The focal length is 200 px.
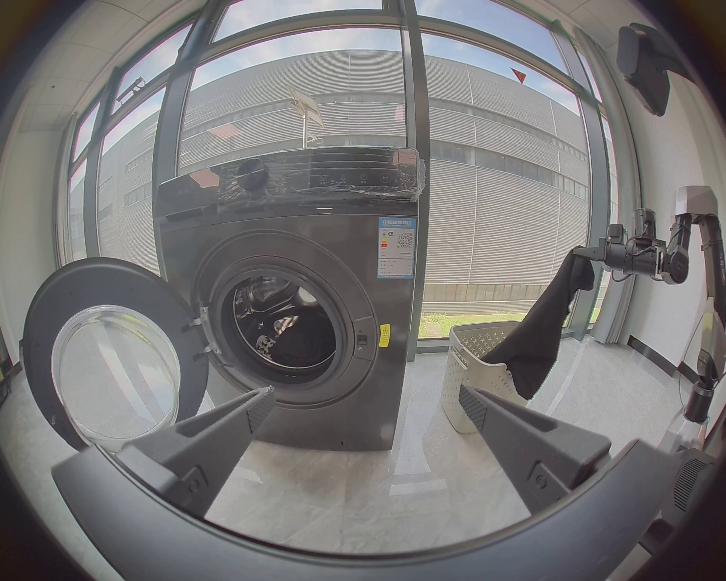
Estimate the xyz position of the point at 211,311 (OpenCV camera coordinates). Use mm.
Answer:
(-357, 49, 397)

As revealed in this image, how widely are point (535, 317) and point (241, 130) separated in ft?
5.020

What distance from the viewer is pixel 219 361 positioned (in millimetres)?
446

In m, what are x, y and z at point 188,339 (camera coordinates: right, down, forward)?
(-0.396, 0.113, 0.351)

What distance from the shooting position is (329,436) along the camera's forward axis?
1.675 feet

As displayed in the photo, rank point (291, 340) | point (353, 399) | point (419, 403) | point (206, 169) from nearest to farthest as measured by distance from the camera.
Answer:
point (206, 169), point (353, 399), point (291, 340), point (419, 403)

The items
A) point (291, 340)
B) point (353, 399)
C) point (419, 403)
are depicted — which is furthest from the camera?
point (419, 403)

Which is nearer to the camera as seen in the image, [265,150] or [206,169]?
[206,169]

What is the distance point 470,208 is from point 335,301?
91.5 cm

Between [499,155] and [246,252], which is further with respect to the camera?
[499,155]

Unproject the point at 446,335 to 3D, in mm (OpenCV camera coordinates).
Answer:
(519, 280, 1142)

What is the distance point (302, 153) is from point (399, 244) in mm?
241

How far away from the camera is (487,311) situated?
1093 mm

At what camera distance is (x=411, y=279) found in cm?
36.4

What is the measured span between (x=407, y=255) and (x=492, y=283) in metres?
0.969

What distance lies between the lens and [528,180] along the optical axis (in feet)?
2.740

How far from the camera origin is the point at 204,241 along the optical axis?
1.115 ft

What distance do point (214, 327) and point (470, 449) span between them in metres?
0.890

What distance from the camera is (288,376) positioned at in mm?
496

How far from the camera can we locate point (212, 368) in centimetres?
44.2

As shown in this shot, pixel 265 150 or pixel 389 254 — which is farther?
pixel 265 150

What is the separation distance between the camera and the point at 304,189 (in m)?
0.305

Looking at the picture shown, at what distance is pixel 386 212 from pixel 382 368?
1.071 ft
